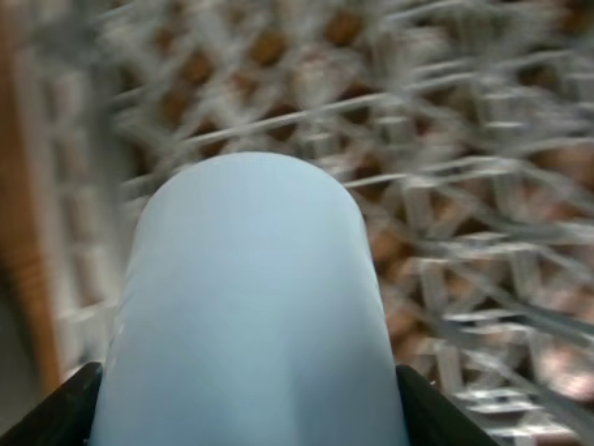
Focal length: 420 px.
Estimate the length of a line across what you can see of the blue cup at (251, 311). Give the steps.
Physical size ≈ 5.6 cm
Edge pixels: (119, 311), (382, 311)
Size in pixels = 382 - 119 = 263 px
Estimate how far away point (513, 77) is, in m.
0.265
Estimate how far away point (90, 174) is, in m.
0.305
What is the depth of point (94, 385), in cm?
8.0
